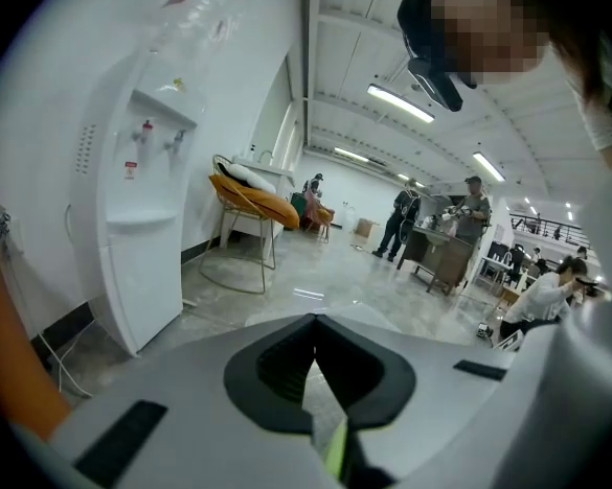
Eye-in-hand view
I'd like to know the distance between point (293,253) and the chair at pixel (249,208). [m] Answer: 1.06 m.
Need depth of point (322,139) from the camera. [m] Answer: 4.30 m.
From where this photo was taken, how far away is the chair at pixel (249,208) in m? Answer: 0.76 m.
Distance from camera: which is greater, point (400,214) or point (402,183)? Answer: Point (402,183).
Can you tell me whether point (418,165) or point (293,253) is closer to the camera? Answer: Point (293,253).
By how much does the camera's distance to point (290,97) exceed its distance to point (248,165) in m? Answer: 1.17 m.
